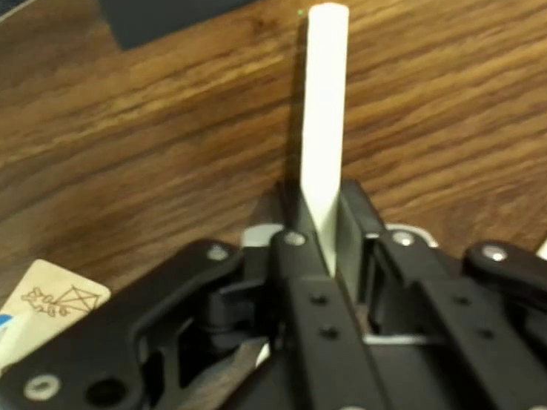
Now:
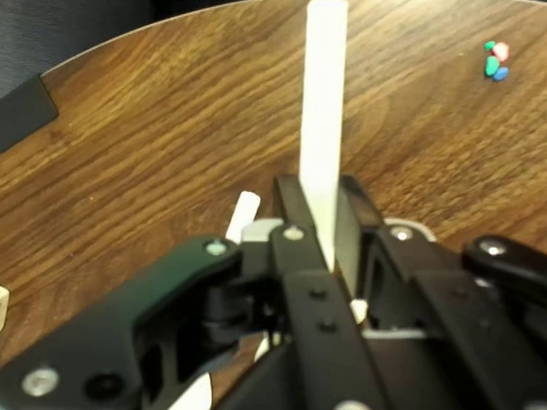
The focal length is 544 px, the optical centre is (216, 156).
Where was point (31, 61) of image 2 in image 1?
out of view
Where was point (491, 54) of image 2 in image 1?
out of view
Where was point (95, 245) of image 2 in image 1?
hidden
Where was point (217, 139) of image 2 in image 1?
out of view
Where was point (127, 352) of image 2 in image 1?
on the gripper
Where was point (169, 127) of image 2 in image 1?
[505, 48]
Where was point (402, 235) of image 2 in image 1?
on the gripper
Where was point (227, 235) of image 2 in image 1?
out of view
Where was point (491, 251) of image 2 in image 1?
on the gripper
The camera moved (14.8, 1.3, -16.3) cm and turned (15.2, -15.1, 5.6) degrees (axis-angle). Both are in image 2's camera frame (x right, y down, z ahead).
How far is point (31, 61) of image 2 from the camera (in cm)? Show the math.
In image 1: out of view, so can't triangulate
Depth by eye ≈ 101.5 cm
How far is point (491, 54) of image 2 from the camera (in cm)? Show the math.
In image 1: out of view, so can't triangulate
Depth by eye ≈ 25.2 cm
